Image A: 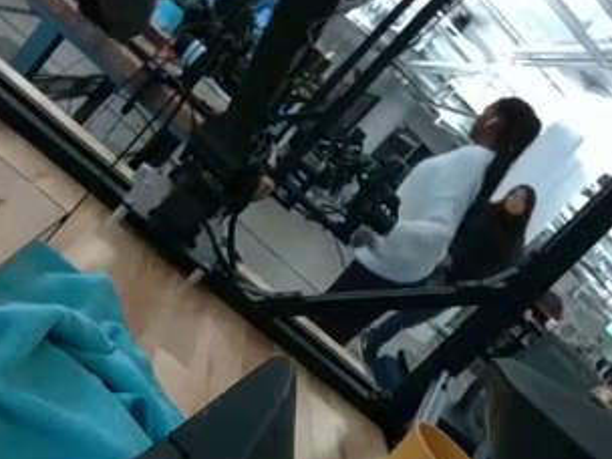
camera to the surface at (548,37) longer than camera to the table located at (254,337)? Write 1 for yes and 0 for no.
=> 1
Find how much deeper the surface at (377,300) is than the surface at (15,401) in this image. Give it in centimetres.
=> Approx. 45.3cm
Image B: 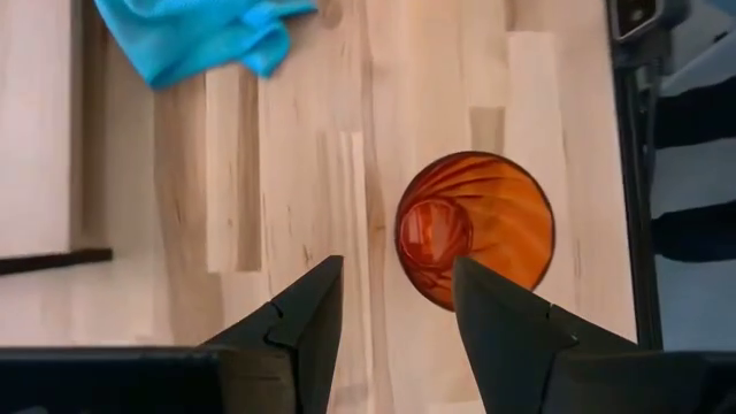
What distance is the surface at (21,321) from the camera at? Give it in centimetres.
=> Approx. 29.2cm
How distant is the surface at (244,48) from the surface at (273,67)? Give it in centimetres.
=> Approx. 2.7cm
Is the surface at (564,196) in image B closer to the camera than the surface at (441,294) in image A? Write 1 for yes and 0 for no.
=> 1
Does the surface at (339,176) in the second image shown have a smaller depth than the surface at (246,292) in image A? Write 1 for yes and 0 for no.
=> 1
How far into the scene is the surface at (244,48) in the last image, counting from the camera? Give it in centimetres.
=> Approx. 31.3cm
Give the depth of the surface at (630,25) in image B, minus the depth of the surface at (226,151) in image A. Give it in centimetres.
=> -42.2cm
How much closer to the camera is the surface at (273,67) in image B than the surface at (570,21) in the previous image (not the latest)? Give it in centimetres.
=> 369.6cm
